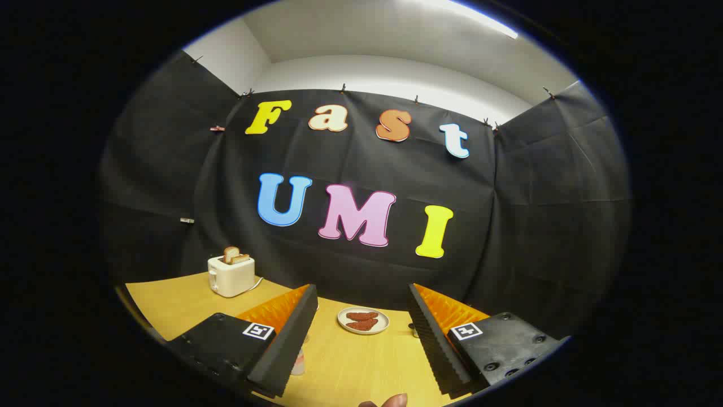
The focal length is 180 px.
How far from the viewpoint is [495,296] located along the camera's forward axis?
2.221 ft

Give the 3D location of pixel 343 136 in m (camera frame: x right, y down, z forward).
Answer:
(-0.126, -0.459, 0.917)

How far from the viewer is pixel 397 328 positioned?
0.558 m

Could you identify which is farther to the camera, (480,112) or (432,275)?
(480,112)

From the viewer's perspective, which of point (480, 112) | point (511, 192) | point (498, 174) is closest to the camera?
point (511, 192)

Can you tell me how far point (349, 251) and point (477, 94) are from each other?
162.1cm

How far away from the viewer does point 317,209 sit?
880 mm

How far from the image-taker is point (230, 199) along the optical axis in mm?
883

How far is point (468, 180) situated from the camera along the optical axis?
0.885 metres

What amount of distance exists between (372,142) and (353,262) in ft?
2.302

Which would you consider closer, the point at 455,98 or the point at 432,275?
the point at 432,275

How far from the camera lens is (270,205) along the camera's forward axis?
88.6cm

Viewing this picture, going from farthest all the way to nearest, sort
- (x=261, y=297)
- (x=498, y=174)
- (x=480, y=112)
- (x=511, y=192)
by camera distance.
1. (x=480, y=112)
2. (x=498, y=174)
3. (x=511, y=192)
4. (x=261, y=297)

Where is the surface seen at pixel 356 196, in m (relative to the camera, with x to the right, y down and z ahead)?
(-0.047, -0.077, 0.883)

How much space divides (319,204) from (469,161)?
2.824 ft

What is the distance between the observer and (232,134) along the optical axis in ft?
3.093

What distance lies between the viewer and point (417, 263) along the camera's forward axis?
0.845m

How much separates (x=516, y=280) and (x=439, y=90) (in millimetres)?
1458

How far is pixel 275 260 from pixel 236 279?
0.322 meters

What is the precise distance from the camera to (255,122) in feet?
3.091

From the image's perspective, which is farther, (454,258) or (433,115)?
(433,115)

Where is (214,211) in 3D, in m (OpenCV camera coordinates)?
(-0.978, 0.006, 0.899)

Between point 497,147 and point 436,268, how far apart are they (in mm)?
934
